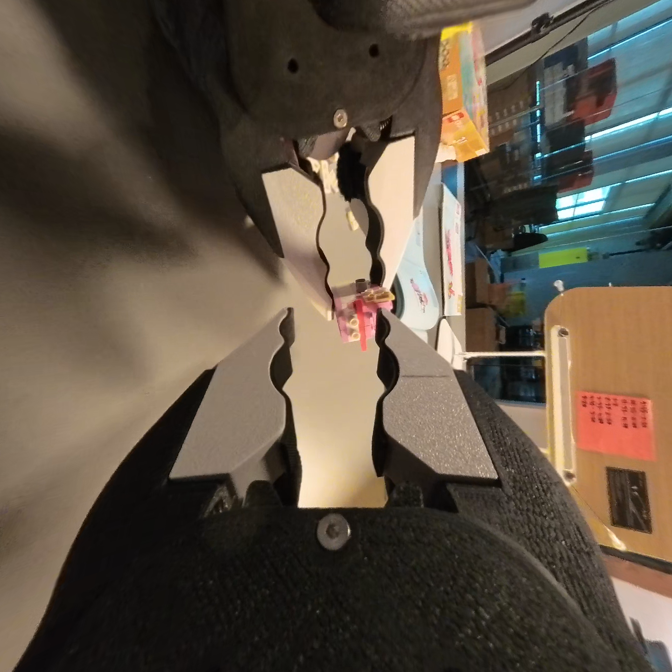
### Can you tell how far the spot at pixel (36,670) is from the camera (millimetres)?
39

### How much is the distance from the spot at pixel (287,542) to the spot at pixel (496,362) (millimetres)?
4723

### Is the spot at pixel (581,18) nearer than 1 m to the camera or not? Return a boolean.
False

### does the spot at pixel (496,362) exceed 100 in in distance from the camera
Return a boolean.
True

